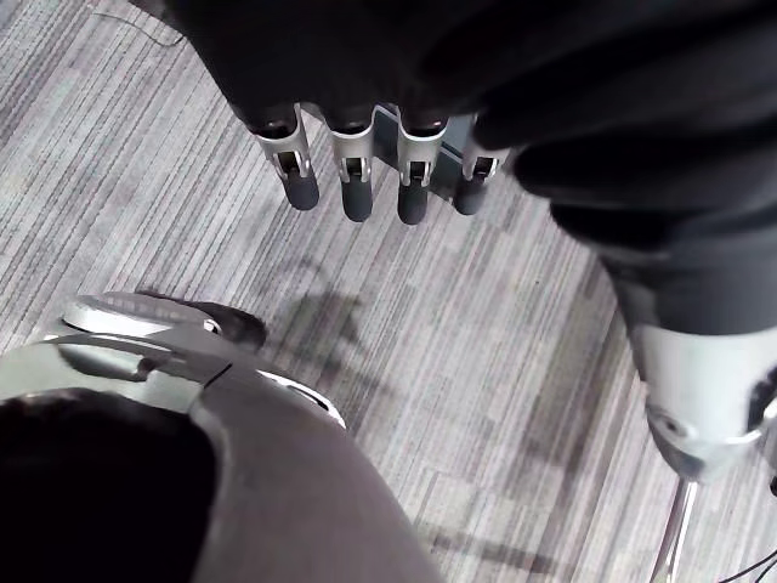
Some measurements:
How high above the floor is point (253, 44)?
It's 52.9 cm up.
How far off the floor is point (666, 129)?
It's 56.2 cm up.
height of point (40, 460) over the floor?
Its height is 44.8 cm.
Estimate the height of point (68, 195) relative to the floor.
It's 0.0 cm up.
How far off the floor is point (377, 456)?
It's 0.0 cm up.
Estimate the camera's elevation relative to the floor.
It's 60.2 cm up.
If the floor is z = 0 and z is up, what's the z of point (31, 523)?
It's 47.0 cm up.
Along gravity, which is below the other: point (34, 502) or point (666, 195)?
It's point (34, 502).
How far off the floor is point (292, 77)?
Its height is 52.3 cm.
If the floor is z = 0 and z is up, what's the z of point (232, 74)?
Its height is 51.9 cm.
